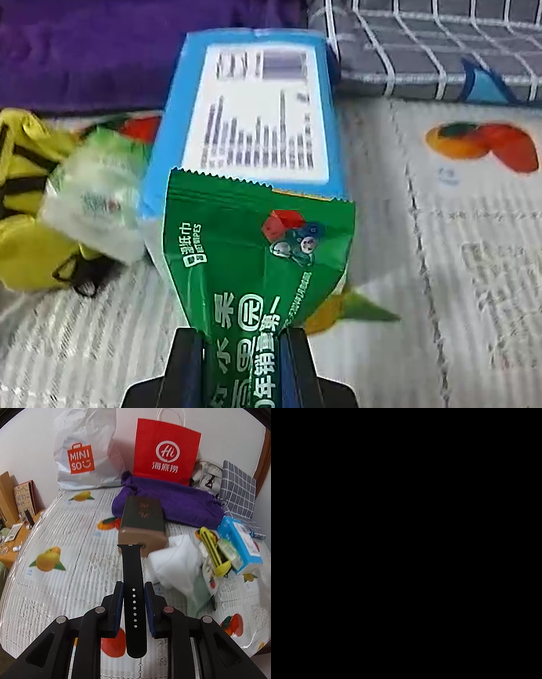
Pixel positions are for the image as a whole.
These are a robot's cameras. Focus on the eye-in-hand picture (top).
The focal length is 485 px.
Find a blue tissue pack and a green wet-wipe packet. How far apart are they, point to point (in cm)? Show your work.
Blue tissue pack: pixel (253, 109), depth ≈ 23.5 cm
Green wet-wipe packet: pixel (253, 266), depth ≈ 12.1 cm
Offset in the image plane ≈ 6.6 cm
Depth offset = 23.5 − 12.1 = 11.4 cm
Distance = √(offset in the image plane² + depth offset²) = √(6.6² + 11.4²) = 13.2 cm
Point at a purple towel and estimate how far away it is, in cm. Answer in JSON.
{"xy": [113, 38], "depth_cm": 42.1}
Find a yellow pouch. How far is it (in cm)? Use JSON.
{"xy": [18, 203], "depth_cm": 22.7}
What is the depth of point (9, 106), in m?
0.332
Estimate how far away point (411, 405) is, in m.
0.187
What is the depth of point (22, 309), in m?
0.233
